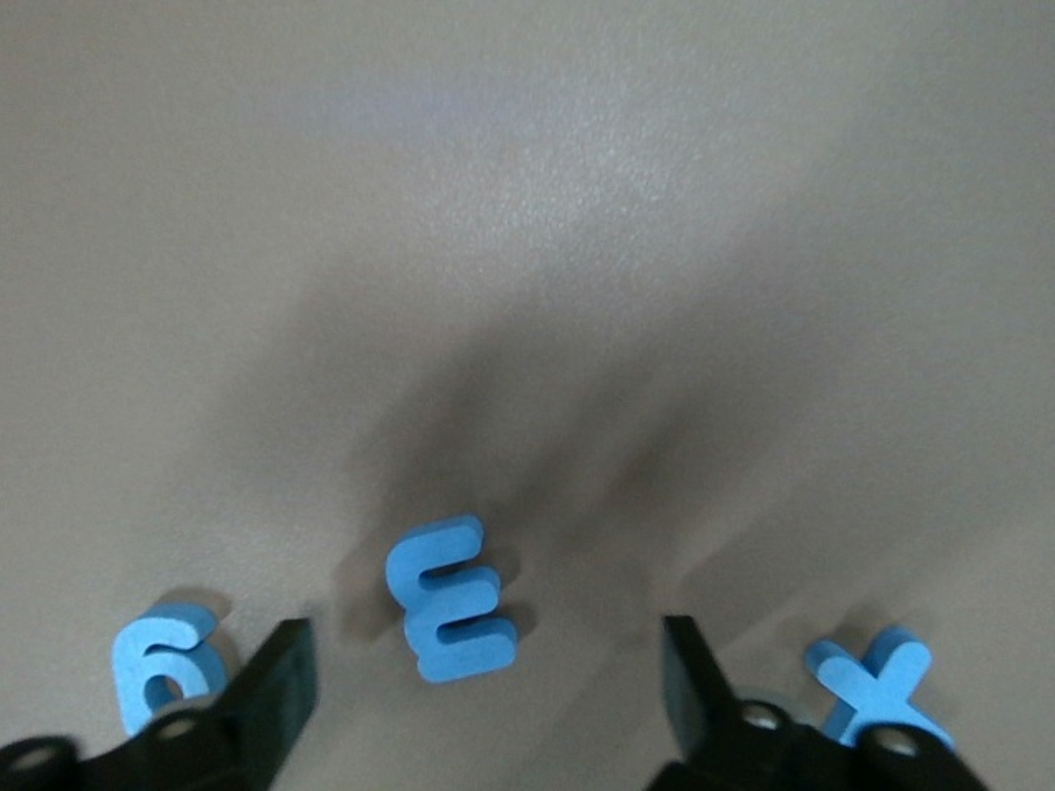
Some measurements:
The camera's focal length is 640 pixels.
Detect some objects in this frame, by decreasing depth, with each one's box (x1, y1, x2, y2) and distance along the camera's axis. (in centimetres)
- blue number 6: [112, 603, 227, 735]; 15.3 cm
- blue letter x: [806, 626, 953, 748]; 14.6 cm

